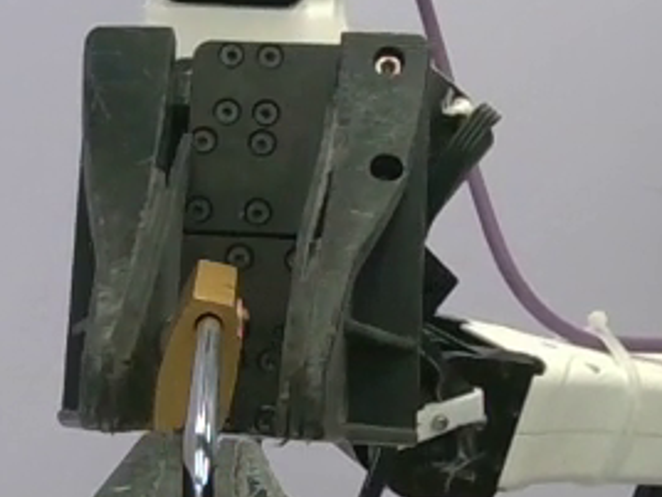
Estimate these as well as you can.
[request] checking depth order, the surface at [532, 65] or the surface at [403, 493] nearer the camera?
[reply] Between the surface at [532, 65] and the surface at [403, 493], the one more in the foreground is the surface at [403, 493].
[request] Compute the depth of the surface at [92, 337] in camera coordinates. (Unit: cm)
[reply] The distance from the camera to the surface at [92, 337] is 19.5 cm.
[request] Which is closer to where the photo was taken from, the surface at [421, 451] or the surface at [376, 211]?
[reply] The surface at [421, 451] and the surface at [376, 211] differ in depth, and the closer of them is the surface at [376, 211].
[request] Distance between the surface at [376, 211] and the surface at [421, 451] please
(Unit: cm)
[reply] The direct distance between the surface at [376, 211] and the surface at [421, 451] works out to 16.0 cm.
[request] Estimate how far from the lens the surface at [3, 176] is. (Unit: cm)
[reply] In this image, the depth of the surface at [3, 176] is roughly 83.1 cm.
